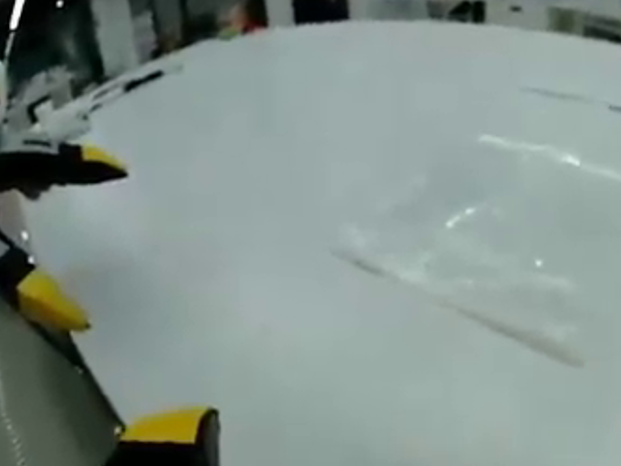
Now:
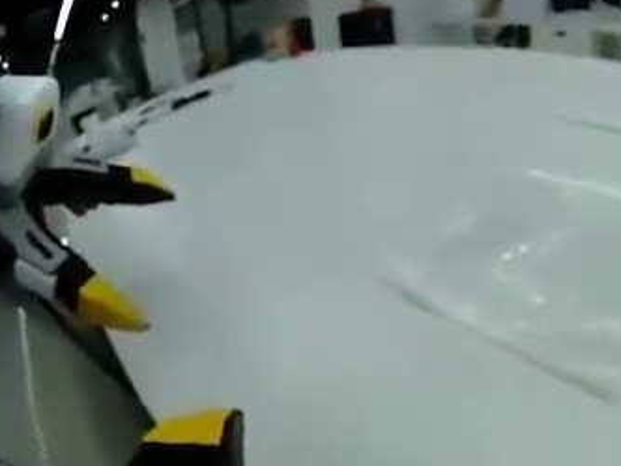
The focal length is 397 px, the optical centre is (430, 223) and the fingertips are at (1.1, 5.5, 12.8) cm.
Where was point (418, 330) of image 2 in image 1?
[378, 302]
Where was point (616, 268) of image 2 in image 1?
[578, 236]
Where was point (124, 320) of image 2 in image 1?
[63, 320]
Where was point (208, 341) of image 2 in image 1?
[168, 325]
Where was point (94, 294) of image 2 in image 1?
[33, 291]
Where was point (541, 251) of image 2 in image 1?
[502, 220]
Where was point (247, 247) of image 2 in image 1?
[202, 225]
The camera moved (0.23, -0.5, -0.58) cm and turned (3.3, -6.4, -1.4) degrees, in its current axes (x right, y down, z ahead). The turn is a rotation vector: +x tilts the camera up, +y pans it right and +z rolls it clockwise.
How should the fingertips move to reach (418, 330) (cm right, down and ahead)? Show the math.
In image 1: (378, 302)
Lens distortion: small
Without the rotation = (378, 302) rotated by (-3.3, 6.4, 1.4) degrees = (420, 325)
Shift in y = 325 - 330 = -5 px, too small to triangulate
Depth by eye ≈ 23.4 cm
Right of the camera ≈ -0.8 cm
Down from the camera ≈ 6.5 cm
From the fingertips = (right, down, depth) - fingertips = (-0.8, 6.5, 23.4) - (1.1, 5.5, 12.8) = (-1.9, 1.0, 10.6) cm
Between the fingers? no
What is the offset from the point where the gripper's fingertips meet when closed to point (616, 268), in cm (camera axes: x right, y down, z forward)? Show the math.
In image 1: (578, 236)
Lens distortion: too large to triangulate
Depth by eye ≈ 26.4 cm
Right of the camera ≈ 13.4 cm
Down from the camera ≈ 3.3 cm
From the fingertips = (right, down, depth) - fingertips = (13.4, 3.3, 26.4) - (1.1, 5.5, 12.8) = (12.3, -2.2, 13.6) cm
Between the fingers? no
